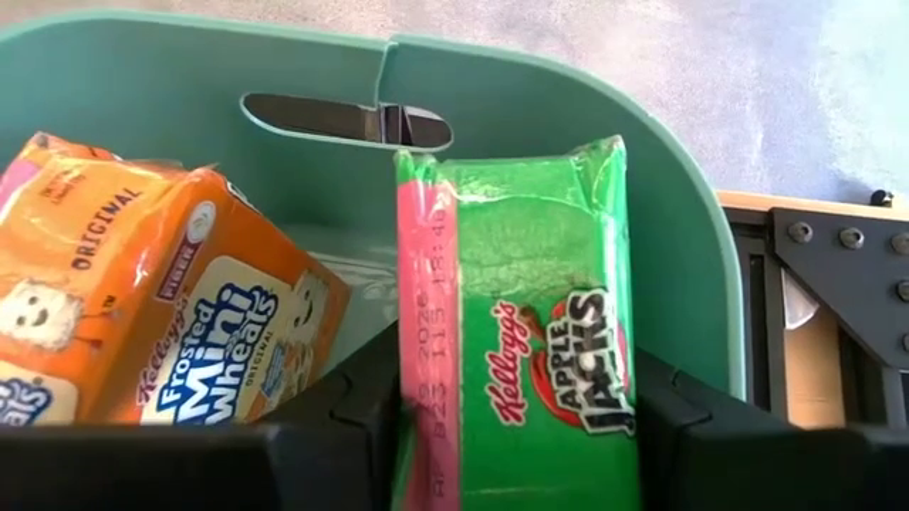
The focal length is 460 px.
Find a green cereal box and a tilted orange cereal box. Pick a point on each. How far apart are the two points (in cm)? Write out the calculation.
Green cereal box: pixel (533, 354), depth ≈ 6.8 cm
Tilted orange cereal box: pixel (156, 312), depth ≈ 9.3 cm
Gap in the image plane ≈ 7.2 cm
Depth gap = 9.3 - 6.8 = 2.5 cm
Total distance = sqrt(gap in the image plane^2 + depth gap^2) = sqrt(7.2^2 + 2.5^2) = 7.6 cm
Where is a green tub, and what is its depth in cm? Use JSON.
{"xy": [186, 71], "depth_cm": 11.6}
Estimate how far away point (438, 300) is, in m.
0.070
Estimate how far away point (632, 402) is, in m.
0.068
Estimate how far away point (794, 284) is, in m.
0.187
